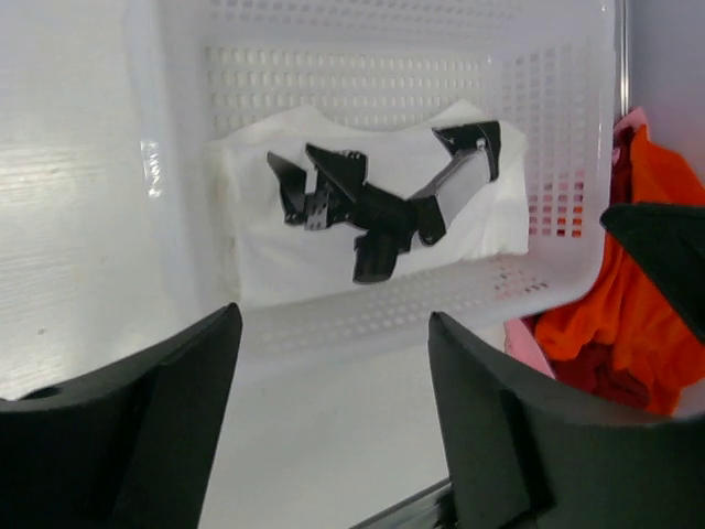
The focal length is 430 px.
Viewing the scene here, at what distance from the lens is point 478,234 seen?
0.384 metres

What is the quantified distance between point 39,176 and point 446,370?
297 millimetres

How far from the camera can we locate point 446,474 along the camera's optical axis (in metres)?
0.481

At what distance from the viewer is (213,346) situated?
11.9 centimetres

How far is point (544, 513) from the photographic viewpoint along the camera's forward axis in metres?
0.064

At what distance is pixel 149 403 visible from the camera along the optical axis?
8.3 cm

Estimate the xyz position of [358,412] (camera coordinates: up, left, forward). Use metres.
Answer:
(-0.141, -0.007, 0.417)

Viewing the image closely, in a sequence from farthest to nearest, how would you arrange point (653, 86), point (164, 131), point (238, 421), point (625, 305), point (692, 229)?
point (653, 86), point (625, 305), point (238, 421), point (164, 131), point (692, 229)

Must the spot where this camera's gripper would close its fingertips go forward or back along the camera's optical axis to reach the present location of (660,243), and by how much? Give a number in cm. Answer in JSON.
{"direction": "forward", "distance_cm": 5.7}

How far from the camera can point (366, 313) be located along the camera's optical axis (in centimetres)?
33.7

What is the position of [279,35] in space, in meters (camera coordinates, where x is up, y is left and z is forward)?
(0.177, 0.055, 0.328)

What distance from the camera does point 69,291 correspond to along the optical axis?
300mm

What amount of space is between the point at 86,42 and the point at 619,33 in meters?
0.535

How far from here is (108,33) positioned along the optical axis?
0.284 metres

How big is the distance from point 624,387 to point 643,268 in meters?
0.356

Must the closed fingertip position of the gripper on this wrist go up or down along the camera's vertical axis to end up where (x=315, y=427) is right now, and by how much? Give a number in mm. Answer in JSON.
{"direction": "down", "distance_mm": 131}

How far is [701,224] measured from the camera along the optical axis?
19.5cm

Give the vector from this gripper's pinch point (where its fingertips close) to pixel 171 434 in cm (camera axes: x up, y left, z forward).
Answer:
(-1.9, 3.3, -5.7)

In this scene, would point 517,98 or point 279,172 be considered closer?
point 279,172

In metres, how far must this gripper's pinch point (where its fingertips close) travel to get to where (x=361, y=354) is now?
0.164

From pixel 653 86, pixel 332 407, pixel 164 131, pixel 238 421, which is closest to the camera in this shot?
pixel 164 131

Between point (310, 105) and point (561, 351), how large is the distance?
356mm

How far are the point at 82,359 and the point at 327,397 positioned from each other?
0.202 m

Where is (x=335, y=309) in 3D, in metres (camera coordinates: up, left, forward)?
(-0.033, 0.012, 0.340)

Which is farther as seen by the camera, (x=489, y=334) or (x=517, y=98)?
(x=489, y=334)

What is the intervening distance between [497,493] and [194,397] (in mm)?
72

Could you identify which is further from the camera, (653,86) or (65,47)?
(653,86)
